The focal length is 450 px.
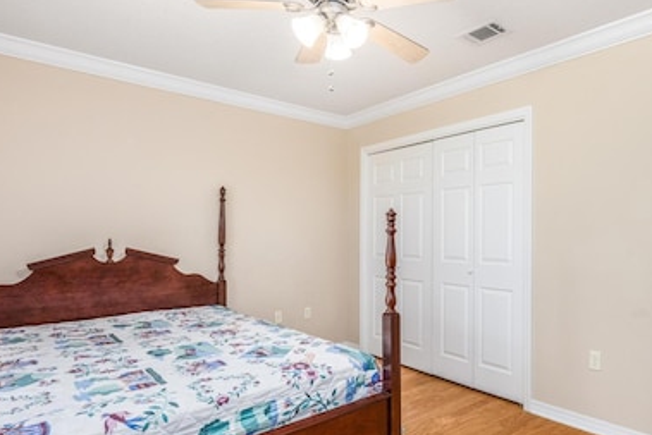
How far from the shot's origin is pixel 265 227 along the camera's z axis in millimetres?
4247

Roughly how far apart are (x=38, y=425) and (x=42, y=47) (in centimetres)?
272

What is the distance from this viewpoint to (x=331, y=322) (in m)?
4.54

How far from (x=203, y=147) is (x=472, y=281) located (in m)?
2.46

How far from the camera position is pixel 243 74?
367cm

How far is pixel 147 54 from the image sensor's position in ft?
11.2

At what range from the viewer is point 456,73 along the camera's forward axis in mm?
3309

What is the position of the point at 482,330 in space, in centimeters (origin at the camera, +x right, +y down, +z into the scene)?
(123, 89, 326)

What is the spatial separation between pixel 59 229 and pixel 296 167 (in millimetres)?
1885

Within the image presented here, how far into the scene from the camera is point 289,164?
440 cm

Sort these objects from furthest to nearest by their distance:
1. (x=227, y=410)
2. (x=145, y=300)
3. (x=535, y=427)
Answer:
(x=145, y=300) > (x=535, y=427) > (x=227, y=410)

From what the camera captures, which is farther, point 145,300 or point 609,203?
point 145,300

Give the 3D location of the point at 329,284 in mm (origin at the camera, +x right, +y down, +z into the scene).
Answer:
(85, 685, 4557)

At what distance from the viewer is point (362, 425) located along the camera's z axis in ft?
6.55

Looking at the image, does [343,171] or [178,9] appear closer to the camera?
[178,9]

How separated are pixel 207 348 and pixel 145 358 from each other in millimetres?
273

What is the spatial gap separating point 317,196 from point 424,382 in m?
2.05

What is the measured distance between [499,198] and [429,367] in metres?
1.64

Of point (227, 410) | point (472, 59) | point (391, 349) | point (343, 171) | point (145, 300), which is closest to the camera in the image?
point (227, 410)

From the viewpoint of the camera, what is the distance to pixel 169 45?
3.23 metres

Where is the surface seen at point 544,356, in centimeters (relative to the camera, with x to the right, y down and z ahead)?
(148, 94, 273)

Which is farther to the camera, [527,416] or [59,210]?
[59,210]

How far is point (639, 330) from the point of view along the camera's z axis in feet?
7.30
